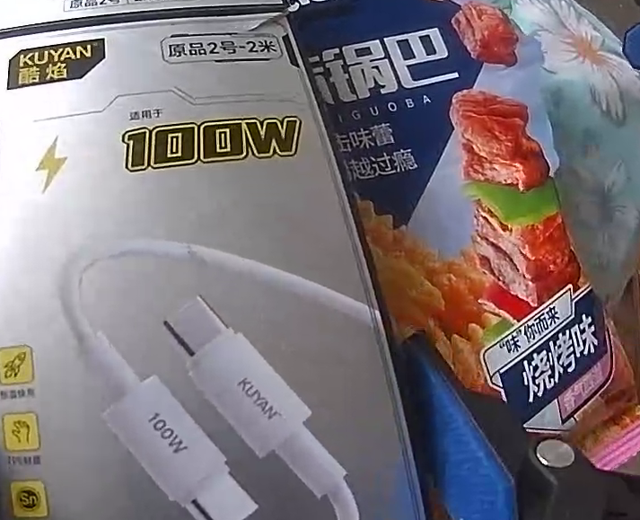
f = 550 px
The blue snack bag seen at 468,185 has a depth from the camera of 14.9 centimetres.
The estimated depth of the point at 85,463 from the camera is 8.4 centimetres.
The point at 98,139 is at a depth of 10.7 centimetres.
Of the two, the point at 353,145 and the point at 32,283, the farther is the point at 353,145.
